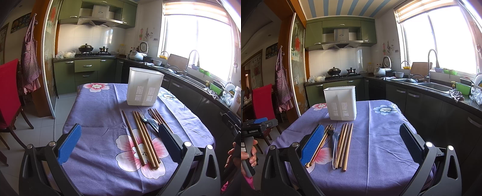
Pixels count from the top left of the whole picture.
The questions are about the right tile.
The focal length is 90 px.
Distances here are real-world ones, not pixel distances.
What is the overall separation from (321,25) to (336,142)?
2398 mm

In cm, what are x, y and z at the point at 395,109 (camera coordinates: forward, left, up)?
(51.1, -20.2, -5.7)

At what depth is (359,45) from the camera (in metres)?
2.067

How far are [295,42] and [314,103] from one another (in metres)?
1.338

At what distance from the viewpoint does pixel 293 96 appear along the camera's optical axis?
1.121 meters

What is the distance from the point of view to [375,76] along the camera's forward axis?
1807mm

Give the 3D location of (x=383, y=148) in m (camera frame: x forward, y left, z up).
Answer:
(0.260, -0.073, -0.154)

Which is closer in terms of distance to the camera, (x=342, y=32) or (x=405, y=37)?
(x=405, y=37)

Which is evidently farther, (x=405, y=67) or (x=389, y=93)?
(x=405, y=67)

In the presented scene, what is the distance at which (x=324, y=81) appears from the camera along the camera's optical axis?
1.762m

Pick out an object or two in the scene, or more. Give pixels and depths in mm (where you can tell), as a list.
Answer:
- clear spoon (335,144)
- purple flowered tablecloth (384,142): 281 mm
- red chair (263,101)
- sink (435,86): 835 mm
- dark fork (331,135): 325 mm
- white utensil holder (341,103): 411 mm

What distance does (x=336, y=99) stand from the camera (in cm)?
40.6

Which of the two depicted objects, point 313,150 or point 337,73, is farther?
point 337,73

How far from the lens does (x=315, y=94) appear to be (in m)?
1.782

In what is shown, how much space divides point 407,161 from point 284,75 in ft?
5.323

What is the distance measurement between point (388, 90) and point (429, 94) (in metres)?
0.612

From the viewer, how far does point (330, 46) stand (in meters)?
1.925

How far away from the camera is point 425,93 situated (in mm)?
605
